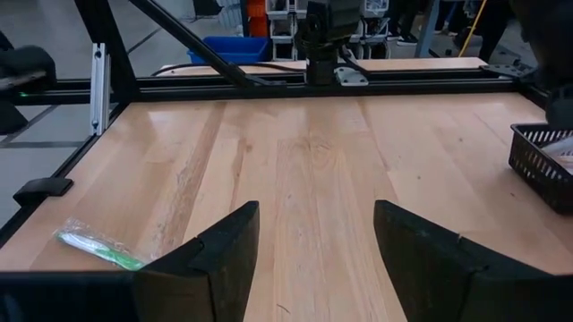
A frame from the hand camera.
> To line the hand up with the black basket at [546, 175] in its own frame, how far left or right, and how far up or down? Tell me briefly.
Shift 26.9 cm to the right and 6.7 cm down.
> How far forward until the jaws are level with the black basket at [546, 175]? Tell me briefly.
That'd be 18.9 cm.
